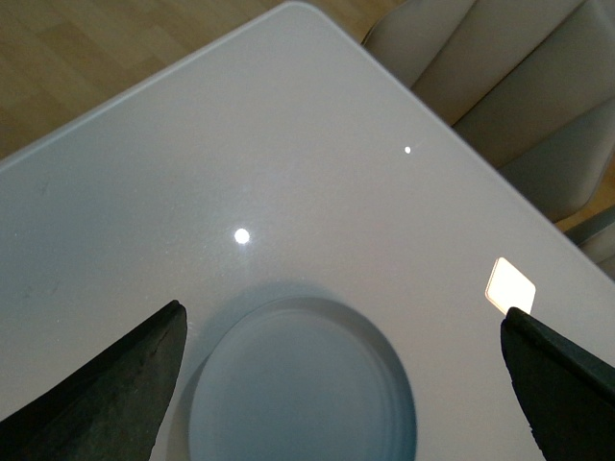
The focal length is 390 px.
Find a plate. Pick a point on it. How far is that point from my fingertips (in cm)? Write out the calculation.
Where the fingertips would meet: at (340, 316), depth ≈ 10.2 cm
Plate: at (304, 385), depth ≈ 33.3 cm
Ahead = object depth - fingertip depth = 33.3 - 10.2 = 23.1 cm
Right of the fingertips ≈ -1.1 cm
Down from the fingertips ≈ 10.9 cm
Distance = √(ahead² + right² + down²) = √(23.1² + (-1.1)² + 10.9²) = 25.6 cm
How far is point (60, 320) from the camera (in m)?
0.29
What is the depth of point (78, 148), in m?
0.35
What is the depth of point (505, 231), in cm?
55.4
